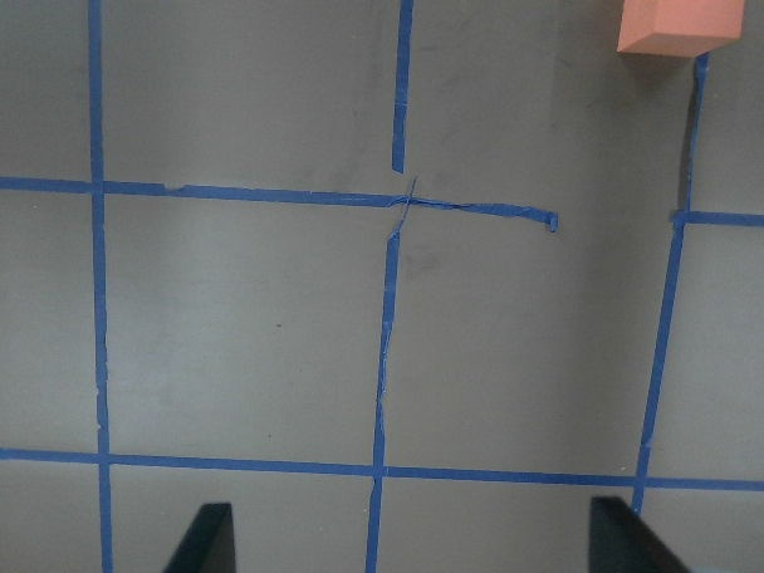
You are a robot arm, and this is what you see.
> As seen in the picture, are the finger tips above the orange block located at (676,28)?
no
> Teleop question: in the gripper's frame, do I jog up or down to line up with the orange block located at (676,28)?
up
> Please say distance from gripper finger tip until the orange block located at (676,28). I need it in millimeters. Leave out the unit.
405
